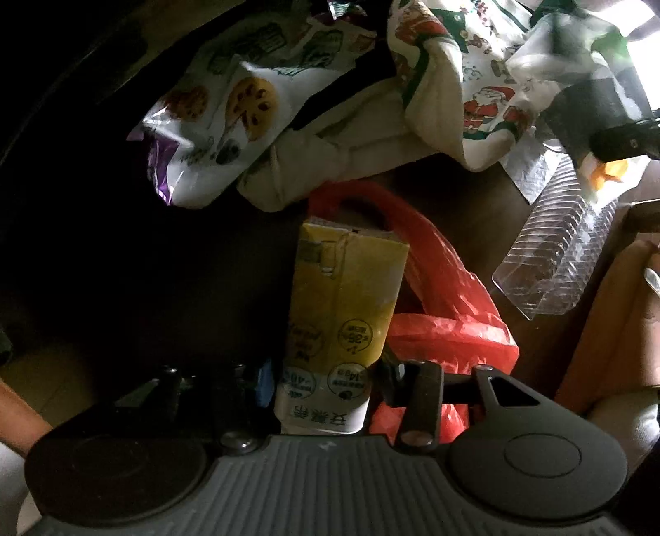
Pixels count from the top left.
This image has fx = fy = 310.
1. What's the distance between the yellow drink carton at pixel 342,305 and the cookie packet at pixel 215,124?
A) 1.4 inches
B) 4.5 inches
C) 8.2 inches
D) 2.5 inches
B)
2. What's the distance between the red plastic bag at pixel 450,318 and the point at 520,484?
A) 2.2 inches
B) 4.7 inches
B)
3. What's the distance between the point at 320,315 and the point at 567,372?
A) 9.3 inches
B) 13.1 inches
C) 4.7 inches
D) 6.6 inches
A)
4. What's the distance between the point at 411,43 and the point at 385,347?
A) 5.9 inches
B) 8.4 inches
A)
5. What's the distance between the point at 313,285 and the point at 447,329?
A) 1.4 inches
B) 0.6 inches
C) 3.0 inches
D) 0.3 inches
C)
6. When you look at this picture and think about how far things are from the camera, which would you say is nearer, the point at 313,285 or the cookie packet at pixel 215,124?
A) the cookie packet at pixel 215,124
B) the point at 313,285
B)
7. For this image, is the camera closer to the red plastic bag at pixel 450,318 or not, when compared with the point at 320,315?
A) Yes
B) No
B)
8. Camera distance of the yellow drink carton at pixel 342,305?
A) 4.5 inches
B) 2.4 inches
A)
